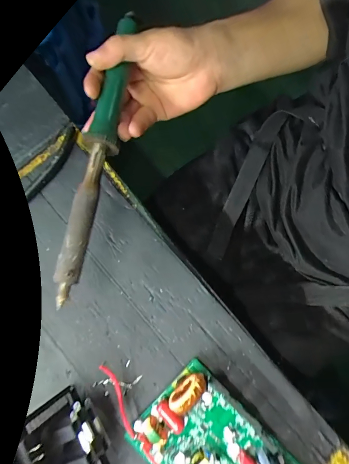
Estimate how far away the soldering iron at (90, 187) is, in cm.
27.0
